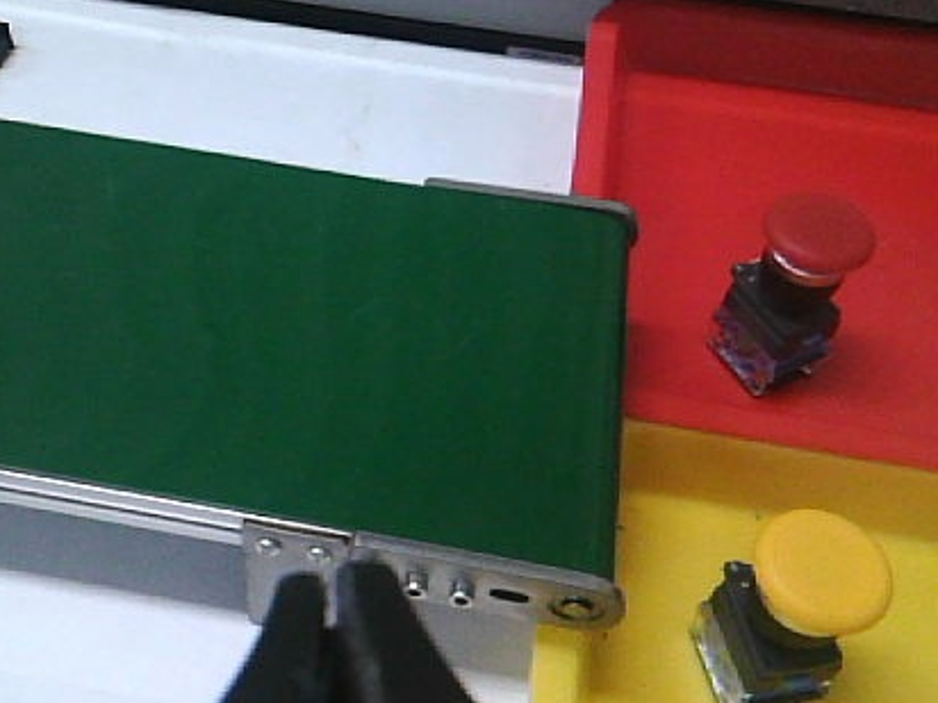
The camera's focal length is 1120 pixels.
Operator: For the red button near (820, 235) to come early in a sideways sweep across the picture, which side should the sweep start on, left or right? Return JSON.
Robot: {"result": "right"}
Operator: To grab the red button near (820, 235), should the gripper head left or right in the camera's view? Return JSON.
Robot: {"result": "right"}
